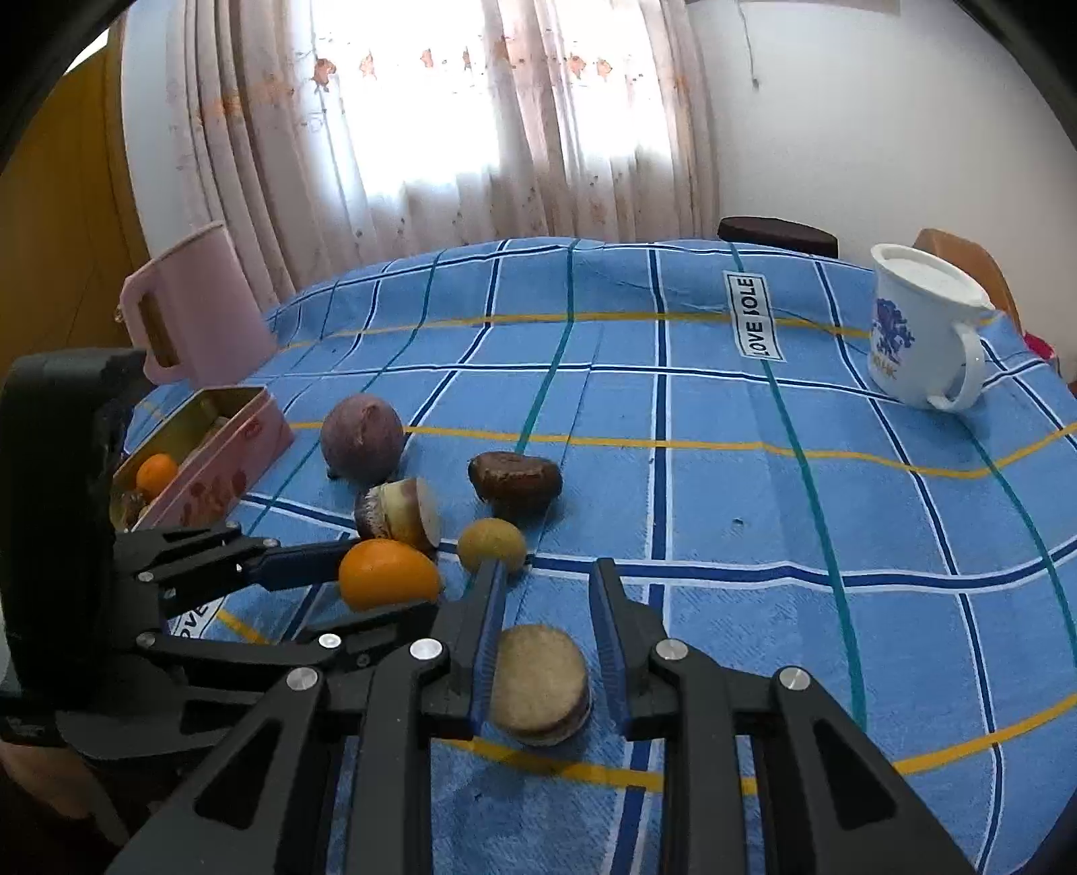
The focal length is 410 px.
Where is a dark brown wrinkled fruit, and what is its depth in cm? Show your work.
Location: (517, 484)
Edge pixels: (469, 479), (559, 492)
Span in pixels = sqrt((559 - 469)^2 + (492 - 479)^2) = 91 px
Real span: about 4.0 cm
Distance from the camera = focal length * real span / span in pixels = 410 * 4.0 / 91 = 18.0 cm
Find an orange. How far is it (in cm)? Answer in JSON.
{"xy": [379, 572], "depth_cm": 14.1}
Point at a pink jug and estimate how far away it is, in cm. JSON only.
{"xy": [215, 317], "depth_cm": 37.2}
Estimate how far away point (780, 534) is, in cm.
15.2
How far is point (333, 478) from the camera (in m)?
0.233
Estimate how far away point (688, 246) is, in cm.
31.9
